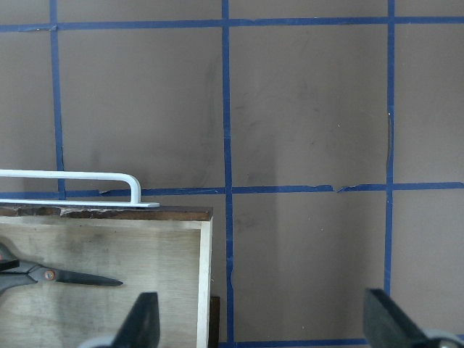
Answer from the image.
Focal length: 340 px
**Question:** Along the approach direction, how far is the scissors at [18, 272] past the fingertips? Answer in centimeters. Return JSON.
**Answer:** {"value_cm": 19.6}

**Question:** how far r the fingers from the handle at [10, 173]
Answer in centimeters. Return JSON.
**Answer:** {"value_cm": 30.5}

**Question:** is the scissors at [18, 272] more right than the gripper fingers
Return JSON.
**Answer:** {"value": false}

